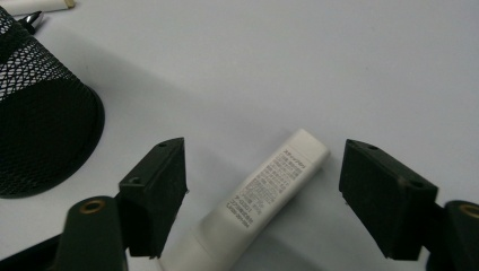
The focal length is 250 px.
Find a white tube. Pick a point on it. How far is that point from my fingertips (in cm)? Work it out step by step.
Where the fingertips would meet: pixel (258, 149), depth ≈ 11.2 cm
White tube: pixel (208, 251), depth ≈ 9.8 cm
Forward = object depth − fingertip depth = 9.8 − 11.2 = -1.4 cm
Right of the fingertips ≈ -2.1 cm
Down from the fingertips ≈ 4.0 cm
Straight-line distance = √(forward² + right² + down²) = √((-1.4)² + (-2.1)² + 4.0²) = 4.7 cm
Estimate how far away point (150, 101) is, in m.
0.161
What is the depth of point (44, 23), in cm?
20.5
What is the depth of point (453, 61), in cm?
15.4
